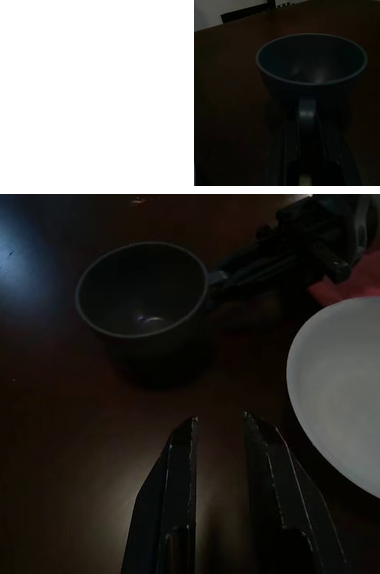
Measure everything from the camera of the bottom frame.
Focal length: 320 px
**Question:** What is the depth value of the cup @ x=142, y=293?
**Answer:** About 27.8 centimeters from the camera.

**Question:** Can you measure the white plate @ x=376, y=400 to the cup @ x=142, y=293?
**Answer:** It comes to 20.6 centimeters.

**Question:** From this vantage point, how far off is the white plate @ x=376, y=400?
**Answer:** It's 24.6 centimeters away.

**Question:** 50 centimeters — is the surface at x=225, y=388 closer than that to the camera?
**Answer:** Yes.

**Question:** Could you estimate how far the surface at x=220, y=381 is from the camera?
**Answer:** I'd estimate 26.2 centimeters.

